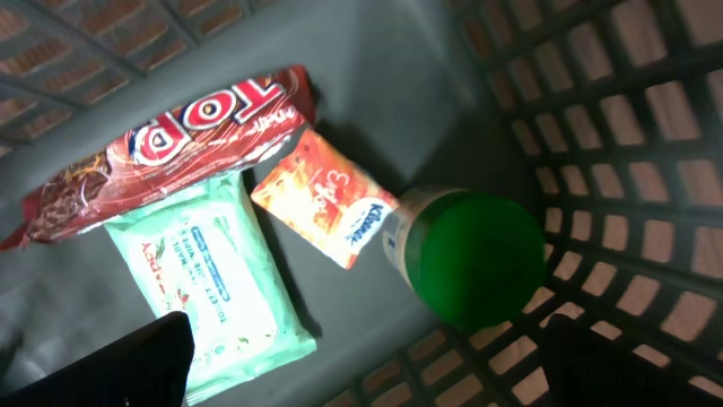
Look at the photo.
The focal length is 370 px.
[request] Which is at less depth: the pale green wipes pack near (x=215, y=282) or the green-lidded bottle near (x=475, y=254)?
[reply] The green-lidded bottle
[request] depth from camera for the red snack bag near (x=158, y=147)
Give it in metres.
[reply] Around 0.201 m
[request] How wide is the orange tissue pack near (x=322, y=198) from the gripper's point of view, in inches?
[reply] Around 2.7 in
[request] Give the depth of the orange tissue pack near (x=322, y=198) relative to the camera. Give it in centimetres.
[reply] Around 21.4 cm
